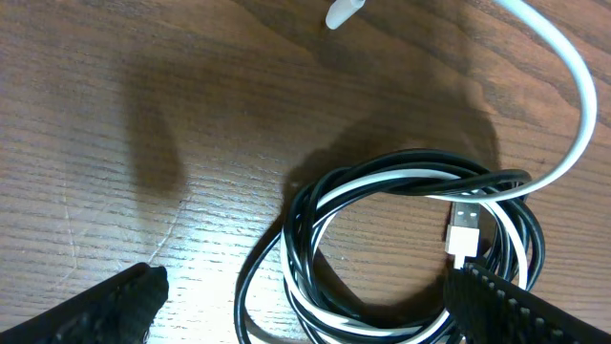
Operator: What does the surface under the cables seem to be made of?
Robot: It seems to be made of wood, with a visible brown grain.
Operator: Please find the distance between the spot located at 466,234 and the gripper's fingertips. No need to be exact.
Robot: Approximately 0.09 m.
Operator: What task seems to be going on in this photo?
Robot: The gripper seems to be handling or getting ready to pick up a coiled bundle of black and white cables.
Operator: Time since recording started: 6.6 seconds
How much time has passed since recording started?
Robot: 6.6 seconds have passed since recording started.
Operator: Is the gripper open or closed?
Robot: The gripper is open, with its two fingers wide apart.
